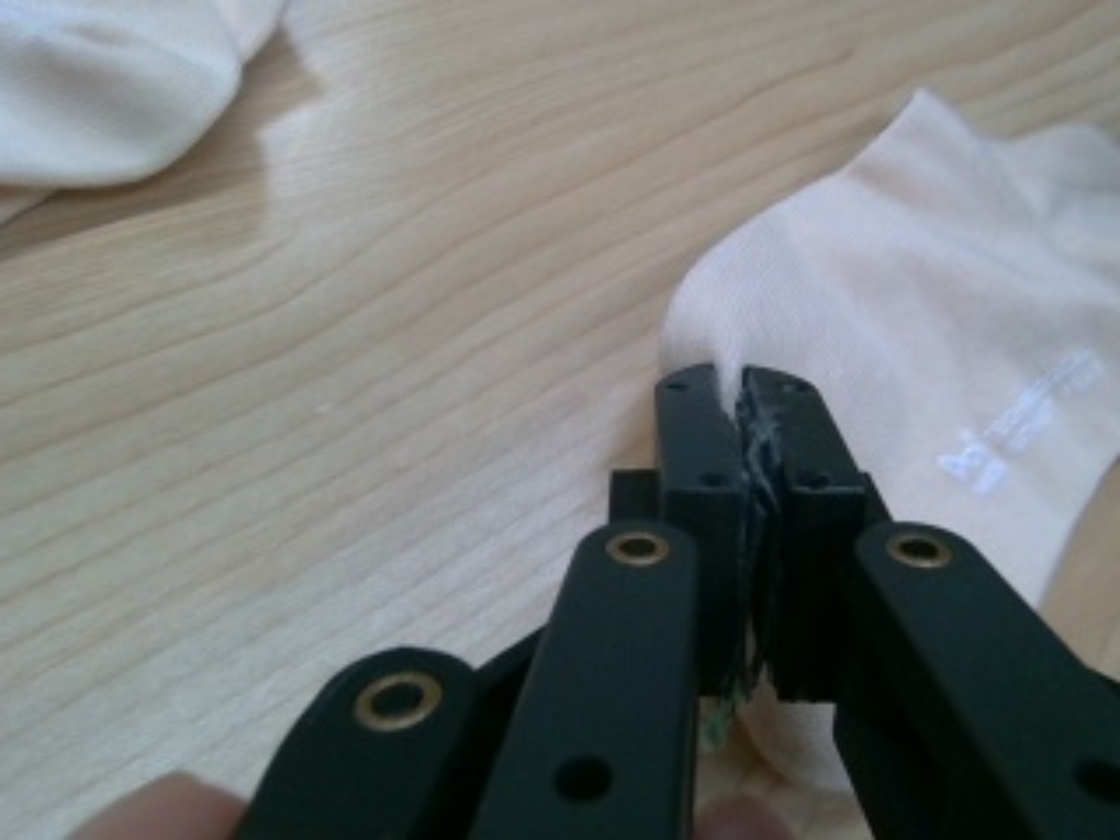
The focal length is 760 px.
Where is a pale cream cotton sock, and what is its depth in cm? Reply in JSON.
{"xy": [971, 285], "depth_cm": 15.8}
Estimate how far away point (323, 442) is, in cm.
11.7
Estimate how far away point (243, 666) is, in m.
0.099
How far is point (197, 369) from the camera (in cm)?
11.9
